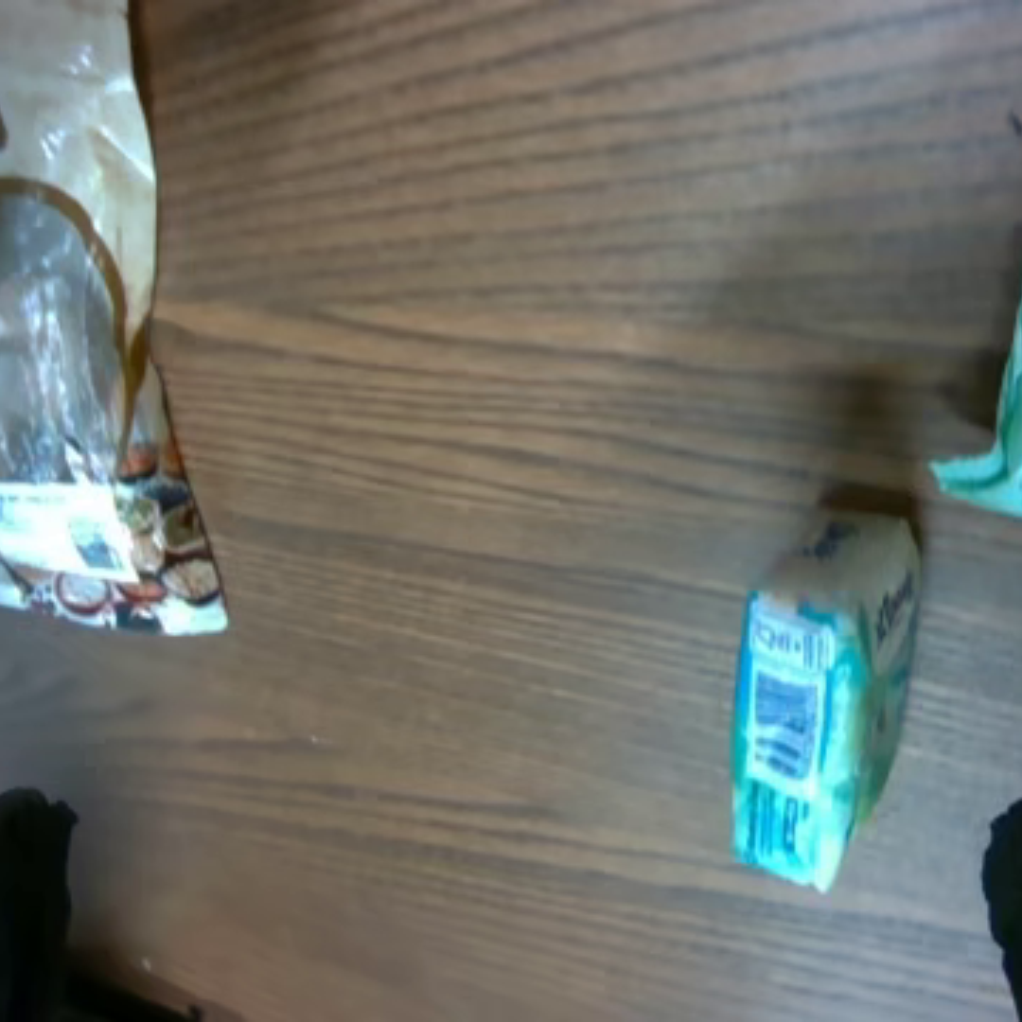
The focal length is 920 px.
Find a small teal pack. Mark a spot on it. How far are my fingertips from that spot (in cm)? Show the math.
Where the fingertips would meet: pixel (549, 844), depth ≈ 9.5 cm
Small teal pack: pixel (833, 606), depth ≈ 18.1 cm
Ahead = object depth − fingertip depth = 18.1 − 9.5 = 8.6 cm
Right of the fingertips ≈ 5.5 cm
Down from the fingertips ≈ -1.5 cm
Total distance = √(ahead² + right² + down²) = √(8.6² + 5.5² + (-1.5)²) = 10.3 cm
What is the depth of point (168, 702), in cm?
37.2
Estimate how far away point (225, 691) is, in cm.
35.4
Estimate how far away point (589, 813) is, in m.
0.30
